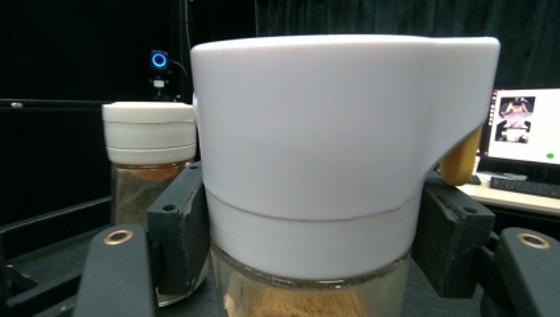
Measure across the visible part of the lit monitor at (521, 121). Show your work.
Physical span ≈ 38.0 cm
Edges: (521, 90), (521, 160)
Apparent span = 160 − 90 = 70 px
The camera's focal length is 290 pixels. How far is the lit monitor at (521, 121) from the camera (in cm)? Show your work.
Depth = focal length × physical span / apparent span = 290 × 38.0 / 70 = 157.4 cm
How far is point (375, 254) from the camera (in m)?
0.066
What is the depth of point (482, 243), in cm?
6.9
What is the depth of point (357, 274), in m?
0.066
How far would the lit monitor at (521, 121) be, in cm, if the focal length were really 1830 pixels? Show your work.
Depth = focal length × physical span / apparent span = 1830 × 38.0 / 70 = 993.4 cm
